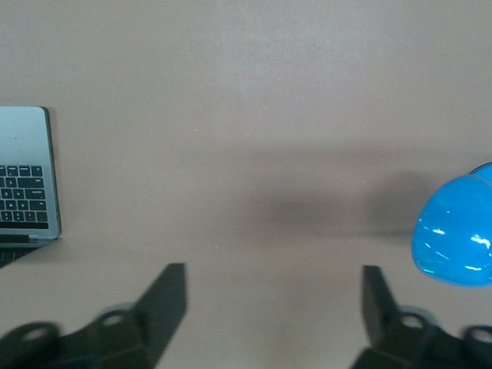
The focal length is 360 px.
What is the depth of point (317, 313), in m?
0.598
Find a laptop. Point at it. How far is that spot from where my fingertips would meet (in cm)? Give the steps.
Where the fingertips would meet: pixel (277, 278), depth ≈ 16.4 cm
Laptop: pixel (30, 218), depth ≈ 56.9 cm
Forward = object depth − fingertip depth = 56.9 − 16.4 = 40.5 cm
Right of the fingertips ≈ -42.0 cm
Down from the fingertips ≈ 5.3 cm
Total distance = √(forward² + right² + down²) = √(40.5² + (-42.0)² + 5.3²) = 58.6 cm
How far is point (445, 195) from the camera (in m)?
0.340
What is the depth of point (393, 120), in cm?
54.5
